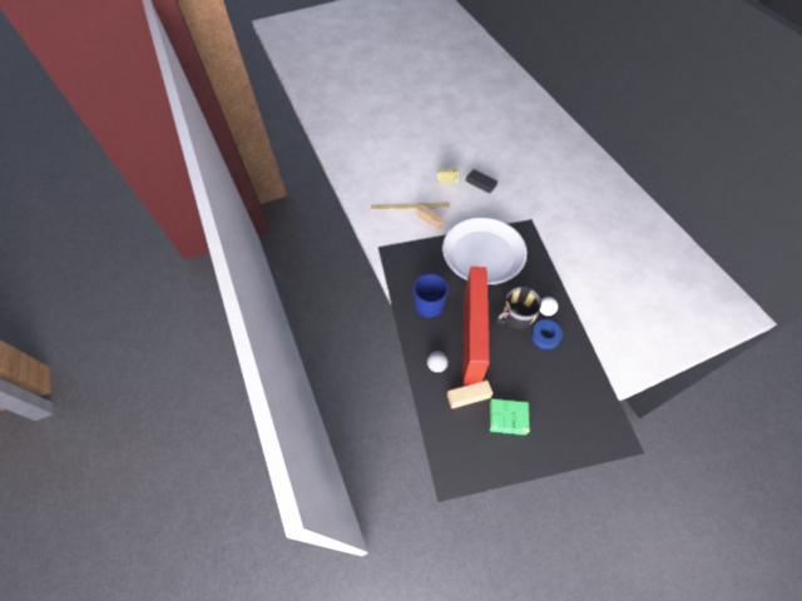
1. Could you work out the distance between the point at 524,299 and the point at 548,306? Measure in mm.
55 millimeters
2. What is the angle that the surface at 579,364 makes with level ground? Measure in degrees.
0 degrees
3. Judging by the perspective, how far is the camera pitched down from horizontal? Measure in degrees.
59 degrees
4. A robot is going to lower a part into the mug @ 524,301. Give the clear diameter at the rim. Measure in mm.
72 millimeters
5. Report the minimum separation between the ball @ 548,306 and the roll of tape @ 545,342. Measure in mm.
15 millimeters
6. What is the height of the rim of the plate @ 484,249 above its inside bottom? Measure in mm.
20 millimeters
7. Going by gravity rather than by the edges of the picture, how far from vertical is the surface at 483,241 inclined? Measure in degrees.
90 degrees
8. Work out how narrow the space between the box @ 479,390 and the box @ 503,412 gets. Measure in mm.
11 millimeters
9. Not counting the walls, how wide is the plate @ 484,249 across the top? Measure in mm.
192 millimeters
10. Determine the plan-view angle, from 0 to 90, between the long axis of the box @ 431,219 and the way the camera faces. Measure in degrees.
48 degrees
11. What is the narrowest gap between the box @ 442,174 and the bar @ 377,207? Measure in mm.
73 millimeters
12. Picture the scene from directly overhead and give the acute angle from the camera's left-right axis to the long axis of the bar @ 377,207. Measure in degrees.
2 degrees
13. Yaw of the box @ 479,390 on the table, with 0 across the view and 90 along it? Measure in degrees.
15 degrees
